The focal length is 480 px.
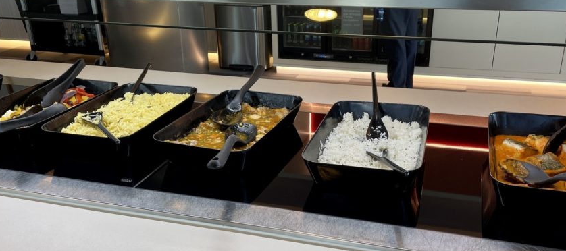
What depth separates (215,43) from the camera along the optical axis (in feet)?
15.4

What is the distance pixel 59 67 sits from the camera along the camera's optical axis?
1.66 m

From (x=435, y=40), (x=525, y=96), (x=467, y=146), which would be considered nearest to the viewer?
(x=435, y=40)

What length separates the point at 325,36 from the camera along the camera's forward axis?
825 mm

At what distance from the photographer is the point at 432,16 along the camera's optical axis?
3391mm

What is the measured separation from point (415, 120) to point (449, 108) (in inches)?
9.5

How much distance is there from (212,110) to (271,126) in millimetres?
161

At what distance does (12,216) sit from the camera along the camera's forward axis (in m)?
0.90

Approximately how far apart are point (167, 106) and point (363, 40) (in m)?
2.99

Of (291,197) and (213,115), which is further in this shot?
(213,115)

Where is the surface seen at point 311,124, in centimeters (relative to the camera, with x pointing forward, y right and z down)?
(115, 7, 0)

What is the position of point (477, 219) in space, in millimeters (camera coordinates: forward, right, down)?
(786, 320, 155)

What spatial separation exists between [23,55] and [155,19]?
4.23 feet

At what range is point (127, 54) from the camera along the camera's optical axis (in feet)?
13.4

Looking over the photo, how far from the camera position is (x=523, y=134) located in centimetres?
94

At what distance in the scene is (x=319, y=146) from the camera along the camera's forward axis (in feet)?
3.05

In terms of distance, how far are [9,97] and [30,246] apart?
0.47 meters

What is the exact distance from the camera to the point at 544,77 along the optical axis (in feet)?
11.5

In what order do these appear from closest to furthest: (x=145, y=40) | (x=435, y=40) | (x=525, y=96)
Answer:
(x=435, y=40)
(x=525, y=96)
(x=145, y=40)

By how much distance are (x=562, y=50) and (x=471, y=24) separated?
66 cm

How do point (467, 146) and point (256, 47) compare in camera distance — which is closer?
point (467, 146)

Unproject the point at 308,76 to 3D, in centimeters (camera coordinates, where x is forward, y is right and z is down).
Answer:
(425, 23, -44)

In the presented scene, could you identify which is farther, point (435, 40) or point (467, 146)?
point (467, 146)
